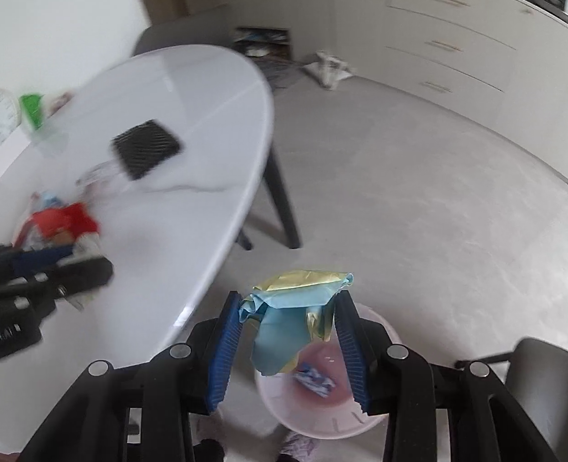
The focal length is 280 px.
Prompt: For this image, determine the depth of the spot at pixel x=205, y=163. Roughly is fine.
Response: 39 centimetres

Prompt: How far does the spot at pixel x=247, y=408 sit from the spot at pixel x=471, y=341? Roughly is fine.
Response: 86 centimetres

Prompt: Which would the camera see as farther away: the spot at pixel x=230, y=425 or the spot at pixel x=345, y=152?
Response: the spot at pixel x=345, y=152

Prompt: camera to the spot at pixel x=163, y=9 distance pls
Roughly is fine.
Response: 201 centimetres

